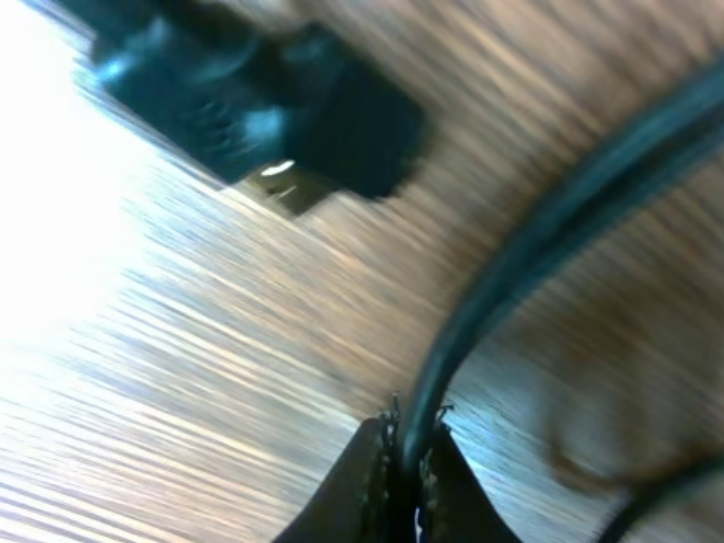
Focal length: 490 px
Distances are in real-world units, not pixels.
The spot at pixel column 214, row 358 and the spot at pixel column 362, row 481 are 1.5 inches apart.
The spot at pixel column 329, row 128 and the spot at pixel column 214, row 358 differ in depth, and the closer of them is the spot at pixel column 329, row 128.
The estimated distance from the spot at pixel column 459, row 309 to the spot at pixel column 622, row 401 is 1.7 inches.
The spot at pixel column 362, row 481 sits 2.7 inches from the camera.
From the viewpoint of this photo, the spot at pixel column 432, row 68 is 2.7 inches away.
